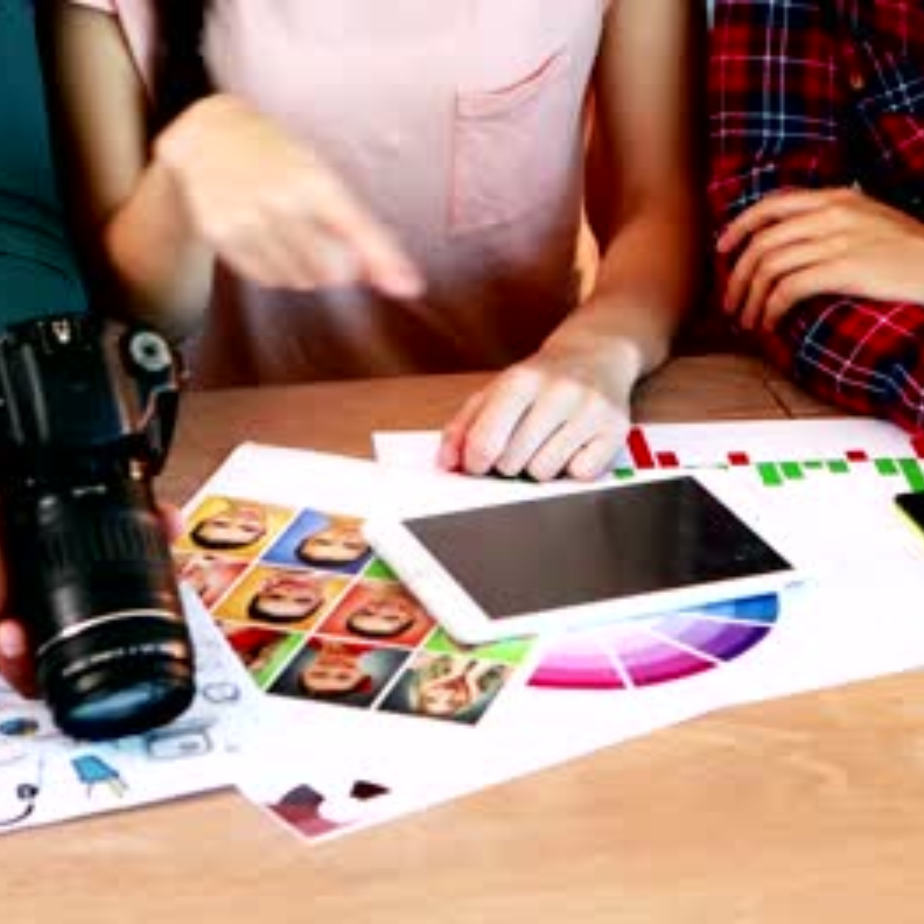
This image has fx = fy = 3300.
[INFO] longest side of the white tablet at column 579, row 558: 0.19m
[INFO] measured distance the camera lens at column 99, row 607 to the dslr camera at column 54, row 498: 0.06m
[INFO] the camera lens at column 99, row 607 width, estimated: 0.07m
